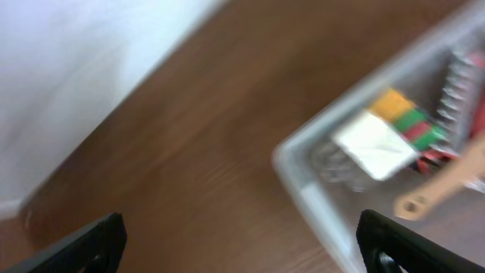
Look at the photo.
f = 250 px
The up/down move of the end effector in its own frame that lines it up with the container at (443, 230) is 15.2 cm down.
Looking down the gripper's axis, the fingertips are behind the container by 13.8 cm.
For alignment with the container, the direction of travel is right.
